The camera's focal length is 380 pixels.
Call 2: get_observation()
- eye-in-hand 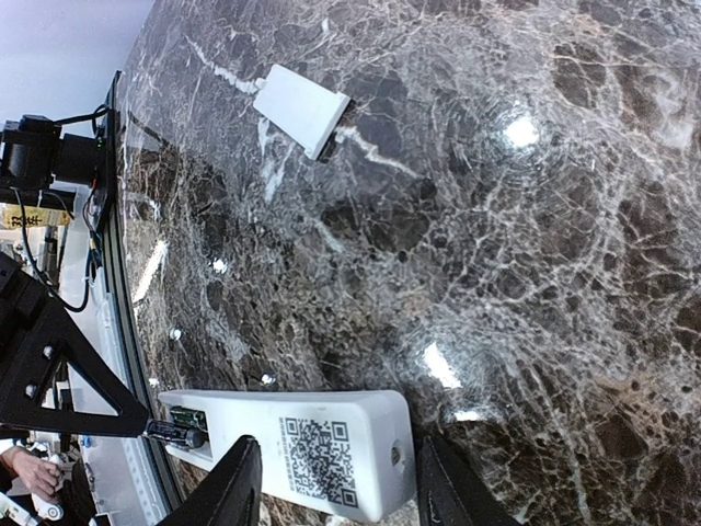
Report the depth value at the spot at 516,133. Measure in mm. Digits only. 86
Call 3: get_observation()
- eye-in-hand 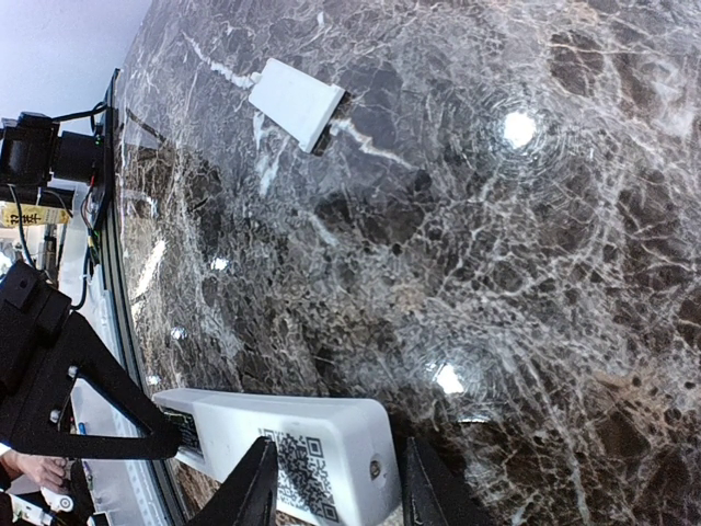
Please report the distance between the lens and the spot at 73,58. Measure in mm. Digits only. 445
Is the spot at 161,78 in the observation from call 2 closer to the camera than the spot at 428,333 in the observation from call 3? No
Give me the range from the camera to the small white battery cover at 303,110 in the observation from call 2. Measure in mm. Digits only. 141
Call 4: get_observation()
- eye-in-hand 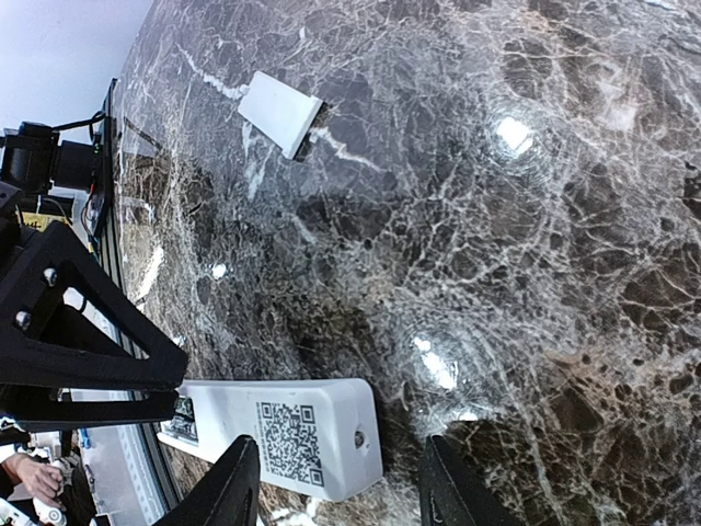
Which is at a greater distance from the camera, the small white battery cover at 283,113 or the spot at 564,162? small white battery cover at 283,113
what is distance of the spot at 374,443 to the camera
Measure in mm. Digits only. 102
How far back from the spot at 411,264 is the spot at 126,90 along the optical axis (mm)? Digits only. 297
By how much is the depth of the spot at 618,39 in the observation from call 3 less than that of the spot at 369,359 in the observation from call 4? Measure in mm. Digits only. 51
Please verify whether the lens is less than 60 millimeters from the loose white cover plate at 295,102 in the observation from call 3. No
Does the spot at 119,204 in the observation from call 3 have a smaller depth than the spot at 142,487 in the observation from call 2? No
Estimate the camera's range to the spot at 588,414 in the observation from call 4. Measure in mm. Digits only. 69
